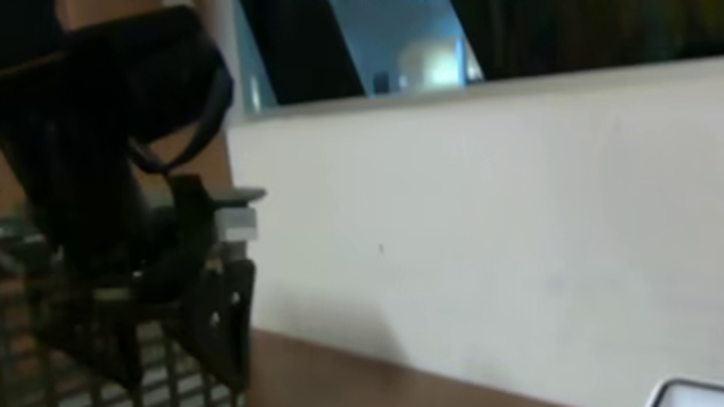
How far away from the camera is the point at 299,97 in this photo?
104.4cm

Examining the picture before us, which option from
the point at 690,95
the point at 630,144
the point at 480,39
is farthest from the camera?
the point at 480,39

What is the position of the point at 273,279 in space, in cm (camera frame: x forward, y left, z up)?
(112.0, 14.5, -12.8)

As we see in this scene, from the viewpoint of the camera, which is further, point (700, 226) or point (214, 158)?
point (214, 158)

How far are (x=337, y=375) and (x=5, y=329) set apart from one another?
0.45 meters

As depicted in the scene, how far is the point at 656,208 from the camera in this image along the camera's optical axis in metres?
0.61

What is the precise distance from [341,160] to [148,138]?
1.870 feet

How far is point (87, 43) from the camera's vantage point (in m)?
0.36

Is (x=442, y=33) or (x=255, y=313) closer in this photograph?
(x=442, y=33)

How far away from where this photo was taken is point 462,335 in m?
0.82

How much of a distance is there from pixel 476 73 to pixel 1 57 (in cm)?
55.1

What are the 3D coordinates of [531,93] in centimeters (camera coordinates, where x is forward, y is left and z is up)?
(70.0, -18.5, 11.9)

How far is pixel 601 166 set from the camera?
25.60 inches

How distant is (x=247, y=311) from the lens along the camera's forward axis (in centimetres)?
40.1

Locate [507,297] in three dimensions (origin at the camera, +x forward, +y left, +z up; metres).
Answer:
(0.763, -0.174, -0.112)

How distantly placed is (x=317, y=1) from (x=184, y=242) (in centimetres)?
67.4

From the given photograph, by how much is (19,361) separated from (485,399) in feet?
1.58

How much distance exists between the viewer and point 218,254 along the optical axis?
0.42 meters

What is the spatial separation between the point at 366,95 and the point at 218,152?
0.35 meters

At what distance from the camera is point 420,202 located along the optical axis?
844 millimetres

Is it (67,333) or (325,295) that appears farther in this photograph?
(325,295)

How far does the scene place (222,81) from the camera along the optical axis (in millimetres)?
404

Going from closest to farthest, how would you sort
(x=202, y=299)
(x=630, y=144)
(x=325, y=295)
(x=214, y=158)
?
(x=202, y=299) < (x=630, y=144) < (x=325, y=295) < (x=214, y=158)
